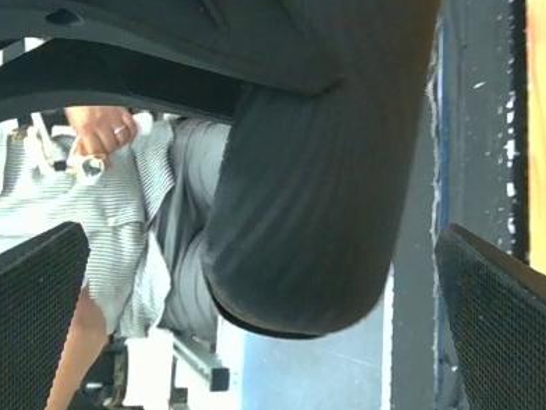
Is the surface at x=279, y=346 less than 40 in out from the lens?
Yes

which is nearer, the surface at x=98, y=46 or the surface at x=130, y=286
The surface at x=98, y=46

What distance separates the surface at x=539, y=124 from the camera? No need to be exact.
About 12 in

Is the surface at x=191, y=247 less than 20 in out from the lens?
No

Along the viewing direction, how far away is the surface at x=488, y=43? No need to be exact.
About 14 in

How far is the surface at x=36, y=395 from me, looking through this camera? No need to be exact.
About 5 in

